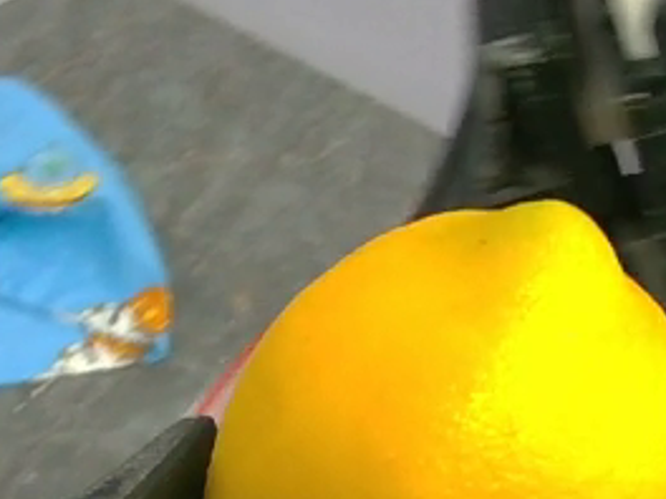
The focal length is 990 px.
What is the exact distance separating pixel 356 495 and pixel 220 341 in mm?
500

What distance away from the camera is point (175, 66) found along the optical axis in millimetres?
804

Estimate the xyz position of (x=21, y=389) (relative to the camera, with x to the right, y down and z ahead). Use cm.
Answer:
(-16.4, 7.5, 54.6)

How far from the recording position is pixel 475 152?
0.730 feet

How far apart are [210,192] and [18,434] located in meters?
0.231

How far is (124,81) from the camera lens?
2.546ft

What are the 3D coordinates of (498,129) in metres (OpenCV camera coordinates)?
(0.034, -0.024, 0.201)

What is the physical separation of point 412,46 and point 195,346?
35.5cm

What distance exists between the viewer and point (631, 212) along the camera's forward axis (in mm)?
206

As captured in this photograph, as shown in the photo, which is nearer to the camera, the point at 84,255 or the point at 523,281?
the point at 523,281

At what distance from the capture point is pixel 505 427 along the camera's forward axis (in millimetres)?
99

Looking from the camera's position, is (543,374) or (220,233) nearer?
(543,374)

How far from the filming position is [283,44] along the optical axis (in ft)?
2.933

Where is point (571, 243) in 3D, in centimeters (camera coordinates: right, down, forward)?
(2.7, -0.1, 11.1)

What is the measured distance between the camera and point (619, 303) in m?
0.110

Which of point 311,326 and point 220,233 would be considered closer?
point 311,326

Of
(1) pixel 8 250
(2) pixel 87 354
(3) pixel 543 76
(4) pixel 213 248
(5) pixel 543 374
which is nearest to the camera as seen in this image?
(5) pixel 543 374

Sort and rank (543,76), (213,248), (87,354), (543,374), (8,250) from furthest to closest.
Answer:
(213,248), (8,250), (87,354), (543,76), (543,374)

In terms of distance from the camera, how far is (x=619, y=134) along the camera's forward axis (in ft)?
0.590

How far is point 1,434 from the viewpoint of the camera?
1.715 ft

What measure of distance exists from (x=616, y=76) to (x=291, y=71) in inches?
26.31

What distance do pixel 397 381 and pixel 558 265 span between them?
23 millimetres

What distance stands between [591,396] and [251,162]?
638 millimetres
